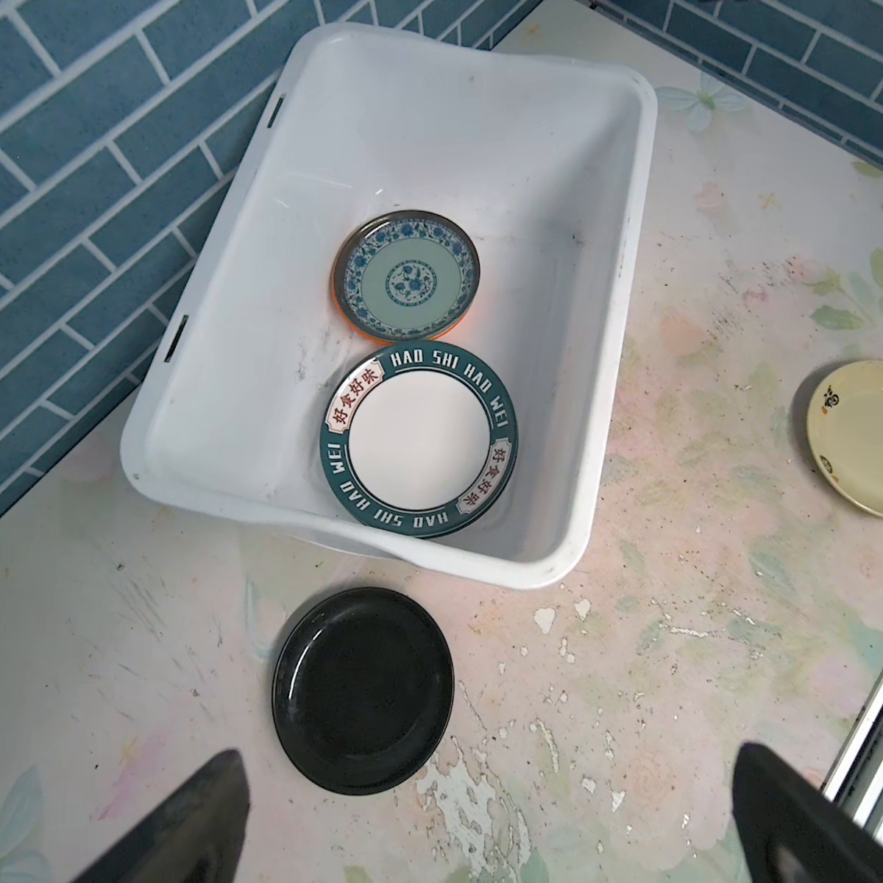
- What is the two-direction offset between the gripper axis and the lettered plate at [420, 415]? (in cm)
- It's 5.8 cm left and 6.9 cm down.
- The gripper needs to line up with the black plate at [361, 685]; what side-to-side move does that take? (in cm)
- 10.1 cm left, roughly.
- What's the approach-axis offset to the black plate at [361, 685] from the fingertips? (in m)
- Looks like 0.241 m.
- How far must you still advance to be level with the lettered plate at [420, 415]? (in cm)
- The lettered plate at [420, 415]: 38.4 cm.
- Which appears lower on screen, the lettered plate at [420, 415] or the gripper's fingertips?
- The gripper's fingertips are lower in the shot.
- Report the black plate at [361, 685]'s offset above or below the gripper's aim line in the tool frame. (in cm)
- It's 24.0 cm down in the gripper's frame.
